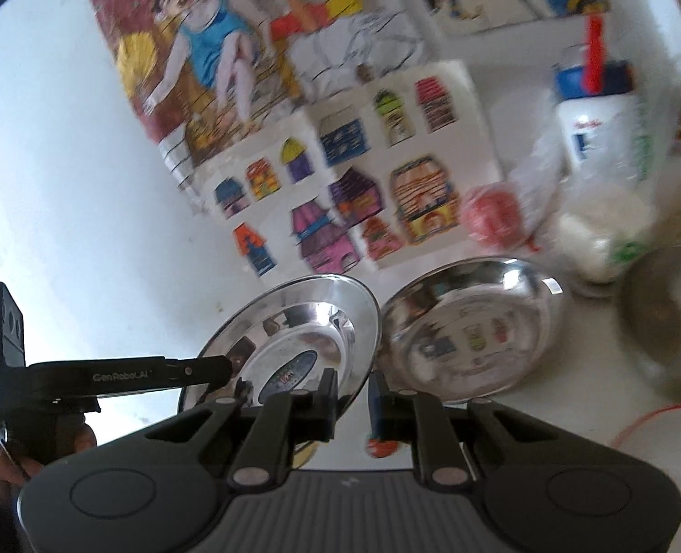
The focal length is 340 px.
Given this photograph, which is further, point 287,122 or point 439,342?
point 287,122

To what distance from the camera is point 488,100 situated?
1.093ft

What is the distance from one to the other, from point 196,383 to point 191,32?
428mm

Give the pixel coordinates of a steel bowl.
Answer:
[671, 325]

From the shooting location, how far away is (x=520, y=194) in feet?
1.02

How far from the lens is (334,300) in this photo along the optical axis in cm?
21.9

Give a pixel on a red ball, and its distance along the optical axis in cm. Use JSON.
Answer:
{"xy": [493, 216], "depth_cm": 32.2}

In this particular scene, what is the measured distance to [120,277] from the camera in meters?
0.56

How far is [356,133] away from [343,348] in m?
0.29

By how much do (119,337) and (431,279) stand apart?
0.70 metres

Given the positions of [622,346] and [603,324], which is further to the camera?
[603,324]

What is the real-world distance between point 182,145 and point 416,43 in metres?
0.34

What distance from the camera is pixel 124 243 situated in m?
0.52

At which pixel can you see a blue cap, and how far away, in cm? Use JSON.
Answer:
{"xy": [572, 83], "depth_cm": 24.6}

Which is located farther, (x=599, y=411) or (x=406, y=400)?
(x=599, y=411)

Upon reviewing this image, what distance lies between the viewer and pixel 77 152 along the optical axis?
0.44 m

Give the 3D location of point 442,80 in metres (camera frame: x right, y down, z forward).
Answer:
(0.116, -0.230, 0.330)

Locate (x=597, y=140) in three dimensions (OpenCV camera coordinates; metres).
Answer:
(0.224, -0.124, 0.214)

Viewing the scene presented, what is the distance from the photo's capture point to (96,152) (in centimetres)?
43.6

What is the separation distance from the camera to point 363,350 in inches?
6.69
